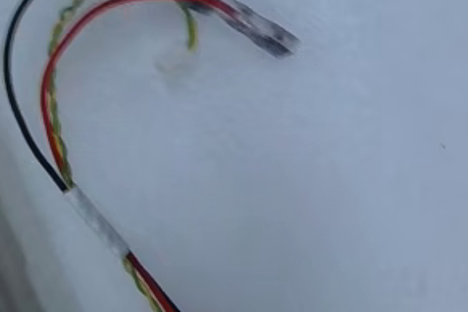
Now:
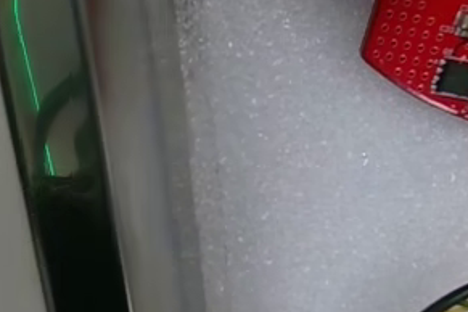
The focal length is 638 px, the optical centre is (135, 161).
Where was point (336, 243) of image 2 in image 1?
[1, 3]
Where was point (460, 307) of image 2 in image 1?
[89, 23]
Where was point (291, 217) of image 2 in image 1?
out of view
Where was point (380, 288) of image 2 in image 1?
[37, 24]
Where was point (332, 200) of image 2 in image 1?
out of view
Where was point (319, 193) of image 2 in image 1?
out of view
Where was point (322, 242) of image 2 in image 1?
out of view
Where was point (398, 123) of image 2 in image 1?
out of view
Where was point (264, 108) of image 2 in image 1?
out of view
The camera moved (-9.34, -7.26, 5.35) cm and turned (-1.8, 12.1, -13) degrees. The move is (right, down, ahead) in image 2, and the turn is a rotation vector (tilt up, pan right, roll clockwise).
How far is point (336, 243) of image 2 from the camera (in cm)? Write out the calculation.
In image 1: (1, 3)
Lens distortion: small
Corrected for the turn = (1, 3) rotated by (1.8, -12.1, 13) degrees = (-104, -73)
Parallax in x = -104 - 336 = -440 px
Pixels from centre = -104 - 135 = -239 px
Depth = (focal length · move right - pixels from centre · move ahead) / parallax = (638 · (-9.34) - (-239) · 5.35) / (-440) = (-5958.92 - (-1278.65)) / (-440) = -4680.27 / (-440) = 10.6 cm
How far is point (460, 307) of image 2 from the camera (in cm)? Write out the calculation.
In image 1: (89, 23)
Lens distortion: small
Corrected for the turn = (89, 23) rotated by (1.8, -12.1, 13) degrees = (-14, -26)
Parallax in x = -14 - 460 = -474 px
Pixels from centre = -14 - 135 = -149 px
Depth = (focal length · move right - pixels from centre · move ahead) / parallax = (638 · (-9.34) - (-149) · 5.35) / (-474) = (-5958.92 - (-797.15)) / (-474) = -5161.77 / (-474) = 10.9 cm
